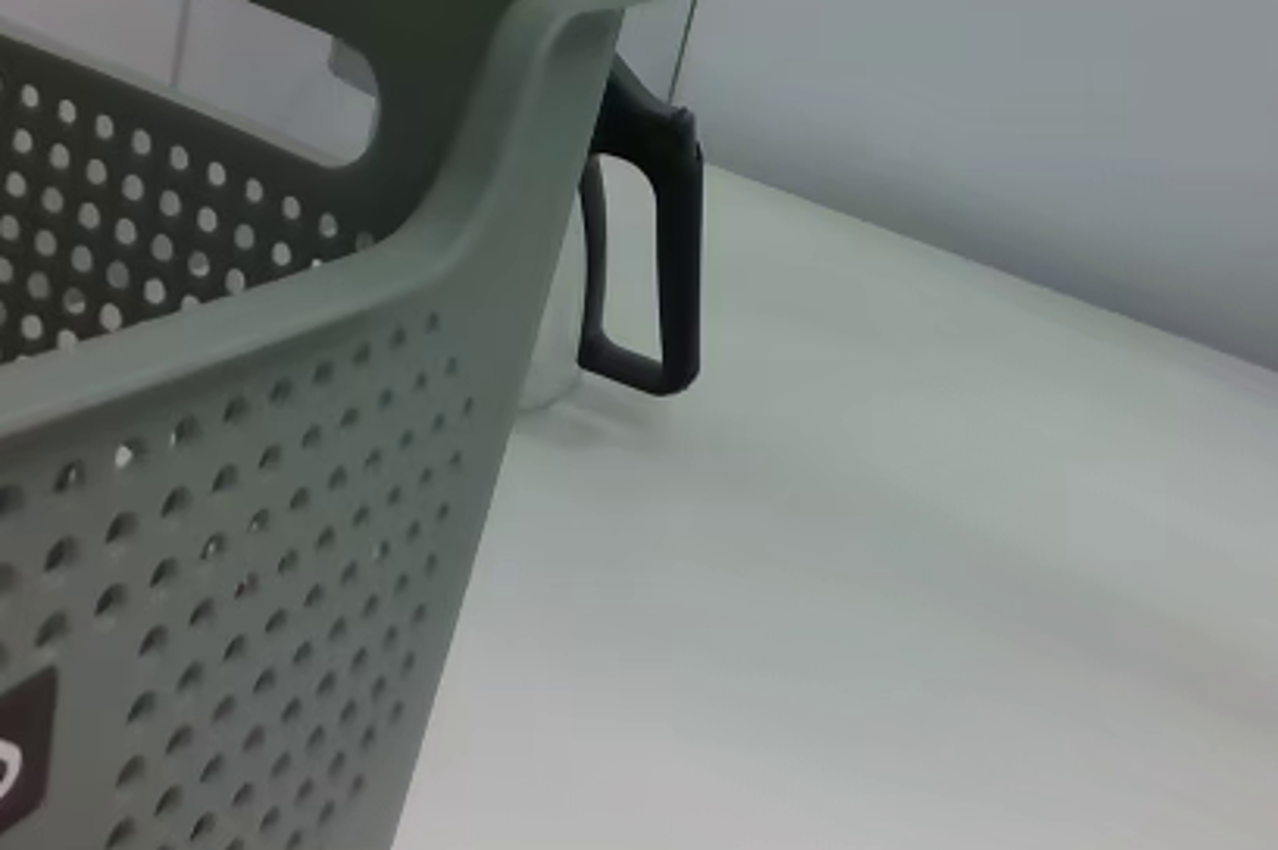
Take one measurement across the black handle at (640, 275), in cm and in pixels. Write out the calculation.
Actual span ≈ 10.0 cm
Opposite edges: (638, 388), (644, 88)
Span in the image = √((644 − 638)² + (388 − 88)²) = 300 px
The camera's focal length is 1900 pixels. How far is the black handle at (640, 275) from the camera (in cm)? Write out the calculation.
Distance from the camera = focal length × actual span / span in the image = 1900 × 10.0 / 300 = 63.3 cm
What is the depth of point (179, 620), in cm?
25.3
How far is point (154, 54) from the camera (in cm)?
62.6
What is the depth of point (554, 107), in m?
0.294
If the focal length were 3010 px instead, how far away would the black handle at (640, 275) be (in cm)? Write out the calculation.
Distance from the camera = focal length × actual span / span in the image = 3010 × 10.0 / 300 = 100.3 cm
